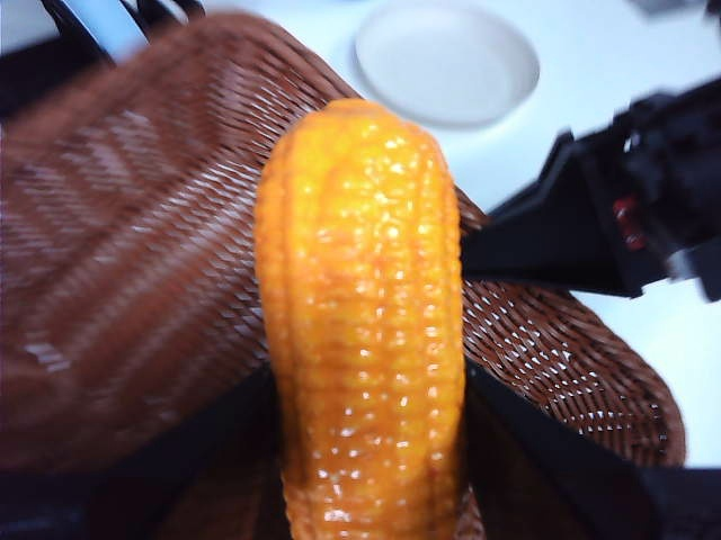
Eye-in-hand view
Query: Work out how far the corn at (x=361, y=326) is from the camera's viewpoint. Round it.
Result: 10 cm
Query: In three-dimensional space, how far apart are the corn at (x=361, y=326) and point (x=384, y=99)? Round it.
Result: 46 cm
Query: Point (x=447, y=387) or point (x=384, y=99): which one is farther away from the camera?
Result: Point (x=384, y=99)
Query: Point (x=696, y=397) — depth? Round it.
Result: 40 cm
Query: Which is farther away in this picture, point (x=465, y=330) or point (x=188, y=452)?
Result: Point (x=465, y=330)
Query: What is the direct line distance between point (x=566, y=462) and point (x=188, y=452)? Round it.
Result: 6 cm
Query: Give the depth of point (x=566, y=462) relative to the camera. Round it.
Result: 8 cm
